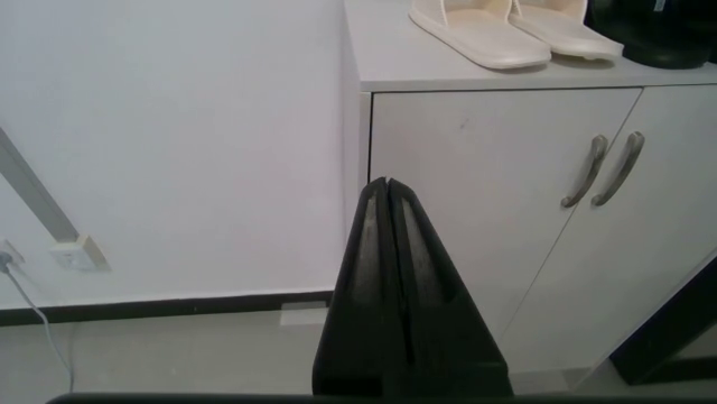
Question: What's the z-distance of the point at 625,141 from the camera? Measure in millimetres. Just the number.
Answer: 390

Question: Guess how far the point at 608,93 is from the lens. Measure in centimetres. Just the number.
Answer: 34.7

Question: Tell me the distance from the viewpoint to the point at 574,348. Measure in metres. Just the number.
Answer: 0.752

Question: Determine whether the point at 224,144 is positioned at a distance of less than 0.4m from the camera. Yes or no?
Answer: no

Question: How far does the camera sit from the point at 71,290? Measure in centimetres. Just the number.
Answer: 91.2

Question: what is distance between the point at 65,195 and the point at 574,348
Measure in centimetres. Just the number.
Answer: 108.1

